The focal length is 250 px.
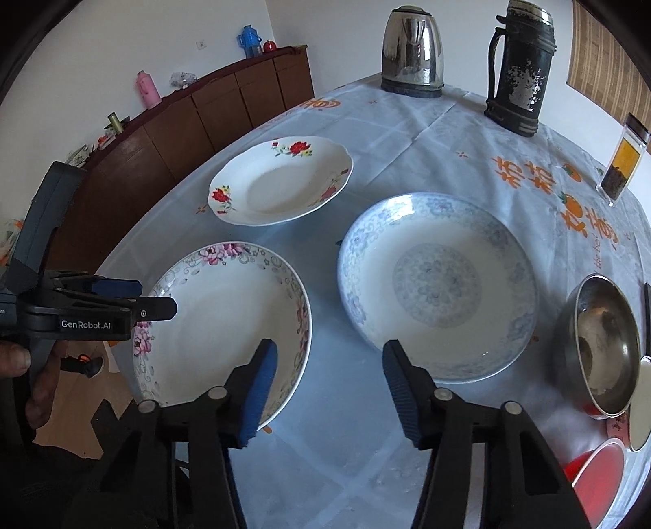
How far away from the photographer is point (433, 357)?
0.168 meters

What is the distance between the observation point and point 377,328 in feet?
0.600

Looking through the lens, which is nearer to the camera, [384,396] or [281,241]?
[384,396]

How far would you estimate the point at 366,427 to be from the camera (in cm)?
15.8

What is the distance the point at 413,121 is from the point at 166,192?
1860mm

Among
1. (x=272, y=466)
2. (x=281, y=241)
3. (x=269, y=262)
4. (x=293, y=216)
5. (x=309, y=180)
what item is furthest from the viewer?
(x=309, y=180)

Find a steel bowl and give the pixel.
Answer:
(601,346)

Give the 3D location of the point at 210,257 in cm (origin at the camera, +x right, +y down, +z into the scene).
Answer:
(-11.5, -2.2, 22.5)

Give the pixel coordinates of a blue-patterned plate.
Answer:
[440,280]

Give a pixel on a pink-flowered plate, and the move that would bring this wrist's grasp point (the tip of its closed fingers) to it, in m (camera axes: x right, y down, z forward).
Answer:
(221,321), offset (-0.097, 0.000, 0.081)

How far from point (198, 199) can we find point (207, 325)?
207 millimetres

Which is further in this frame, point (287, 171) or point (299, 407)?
point (287, 171)

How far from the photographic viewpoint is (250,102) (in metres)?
1.621

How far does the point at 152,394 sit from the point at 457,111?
2.237 ft

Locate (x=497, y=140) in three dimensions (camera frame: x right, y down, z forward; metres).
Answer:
(0.315, -0.260, 0.331)

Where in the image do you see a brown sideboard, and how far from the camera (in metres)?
[183, 118], 1.288 metres

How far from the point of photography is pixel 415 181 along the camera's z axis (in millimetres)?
281

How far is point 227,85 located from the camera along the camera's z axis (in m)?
1.366

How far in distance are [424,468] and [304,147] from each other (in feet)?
1.247

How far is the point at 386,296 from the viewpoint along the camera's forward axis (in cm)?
20.2

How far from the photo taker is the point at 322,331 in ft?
0.657

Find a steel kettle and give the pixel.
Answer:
(413, 53)

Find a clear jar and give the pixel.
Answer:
(622, 159)
